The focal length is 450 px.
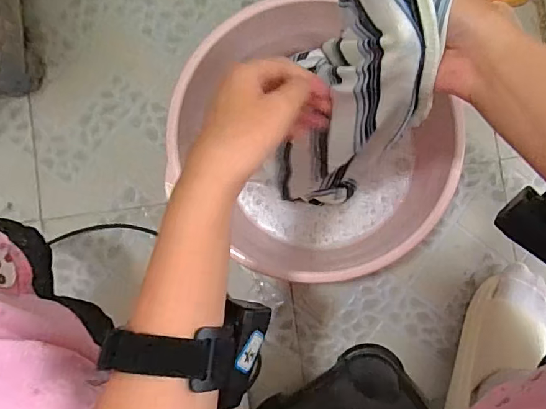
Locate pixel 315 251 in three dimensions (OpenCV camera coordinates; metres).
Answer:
(0.058, 0.060, 0.581)

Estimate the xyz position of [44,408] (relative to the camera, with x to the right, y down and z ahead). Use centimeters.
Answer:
(-11.8, 10.9, 26.7)

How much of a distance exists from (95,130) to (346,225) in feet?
1.147

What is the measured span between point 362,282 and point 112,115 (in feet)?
1.290

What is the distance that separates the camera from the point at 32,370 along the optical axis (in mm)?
274

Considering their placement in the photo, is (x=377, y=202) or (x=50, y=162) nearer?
(x=377, y=202)

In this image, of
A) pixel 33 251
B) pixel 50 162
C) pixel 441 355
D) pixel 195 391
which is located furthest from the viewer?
pixel 50 162

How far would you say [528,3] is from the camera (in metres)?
0.578

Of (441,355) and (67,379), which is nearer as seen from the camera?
(67,379)

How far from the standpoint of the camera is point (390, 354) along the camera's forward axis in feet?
1.854

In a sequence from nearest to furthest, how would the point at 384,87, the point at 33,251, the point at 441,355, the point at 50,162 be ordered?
the point at 384,87 → the point at 33,251 → the point at 441,355 → the point at 50,162

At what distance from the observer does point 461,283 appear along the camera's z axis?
0.565 meters

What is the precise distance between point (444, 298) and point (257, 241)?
0.833 ft

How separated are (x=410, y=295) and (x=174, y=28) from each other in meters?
0.472

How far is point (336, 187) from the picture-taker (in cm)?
57.3

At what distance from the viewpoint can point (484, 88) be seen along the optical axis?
0.850ft

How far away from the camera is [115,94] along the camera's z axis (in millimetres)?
644

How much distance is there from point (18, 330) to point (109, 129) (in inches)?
15.11

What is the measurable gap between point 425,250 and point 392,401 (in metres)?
0.194

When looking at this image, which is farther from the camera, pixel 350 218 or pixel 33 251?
pixel 350 218

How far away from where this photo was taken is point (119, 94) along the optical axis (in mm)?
643

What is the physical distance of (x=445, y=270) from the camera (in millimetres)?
569

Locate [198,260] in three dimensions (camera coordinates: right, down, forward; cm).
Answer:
(-4.0, 3.3, 27.5)
